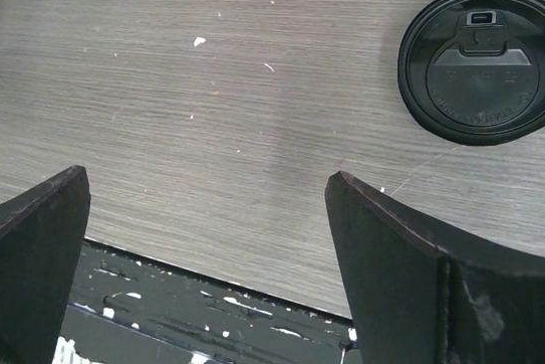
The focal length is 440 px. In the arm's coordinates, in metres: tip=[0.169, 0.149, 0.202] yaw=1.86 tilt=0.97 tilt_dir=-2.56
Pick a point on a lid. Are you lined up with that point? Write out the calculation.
Lid: at (491, 64)
Where the gripper would land, going straight down: (310, 160)
Gap right in the picture ~ 0.113 m
Gap up in the picture ~ 0.058 m
Picture right, in the arm's axes = (cos(yaw), sin(yaw)) = (cos(1.86), sin(1.86)) = (-0.285, 0.958)
Picture up, in the arm's axes = (-sin(yaw), cos(yaw)) = (-0.958, -0.285)
Move = gap right * picture right + gap up * picture up = 0.113 * (-0.285, 0.958) + 0.058 * (-0.958, -0.285) = (-0.088, 0.092) m
Target = tip + move = (0.169, 0.149) + (-0.088, 0.092) = (0.081, 0.241) m
Distance to move = sqrt((-0.088)**2 + 0.092**2) = 0.127 m
Lined up (within 0.02 m)? 0.127 >= 0.02, so no
